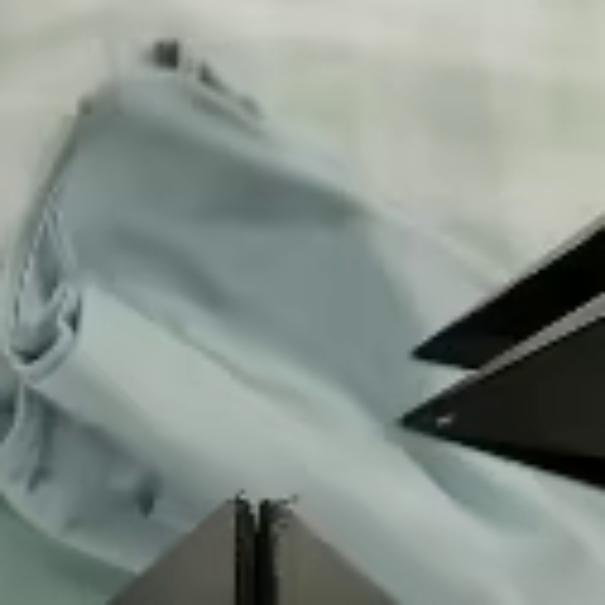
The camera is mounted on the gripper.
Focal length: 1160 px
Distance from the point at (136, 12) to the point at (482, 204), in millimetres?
That's roughly 176mm.
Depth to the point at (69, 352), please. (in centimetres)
I'd say 38.7cm.
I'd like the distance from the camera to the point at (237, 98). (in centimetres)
The camera is 46.3cm from the point at (237, 98).
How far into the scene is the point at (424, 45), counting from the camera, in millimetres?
Roughly 526mm.
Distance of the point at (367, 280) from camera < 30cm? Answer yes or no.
no
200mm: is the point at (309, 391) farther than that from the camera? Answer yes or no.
yes
